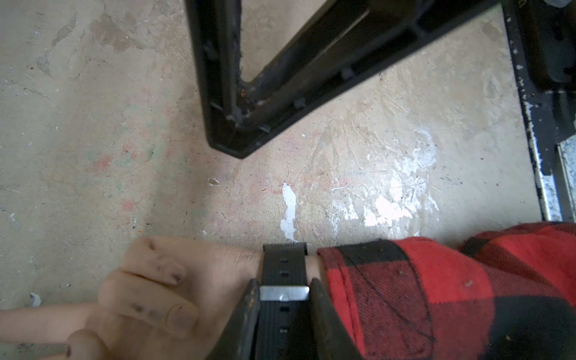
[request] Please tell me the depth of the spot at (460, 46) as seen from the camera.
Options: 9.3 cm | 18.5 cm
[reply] 18.5 cm
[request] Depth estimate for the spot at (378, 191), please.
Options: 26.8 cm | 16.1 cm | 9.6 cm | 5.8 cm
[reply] 16.1 cm
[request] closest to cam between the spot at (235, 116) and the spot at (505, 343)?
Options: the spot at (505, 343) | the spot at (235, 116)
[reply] the spot at (235, 116)
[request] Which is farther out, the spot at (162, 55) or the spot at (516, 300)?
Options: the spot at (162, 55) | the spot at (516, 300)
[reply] the spot at (162, 55)
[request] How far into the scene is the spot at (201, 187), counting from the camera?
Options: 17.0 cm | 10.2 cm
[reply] 17.0 cm
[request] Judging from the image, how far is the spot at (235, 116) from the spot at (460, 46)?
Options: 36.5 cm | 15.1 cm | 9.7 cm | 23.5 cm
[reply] 23.5 cm
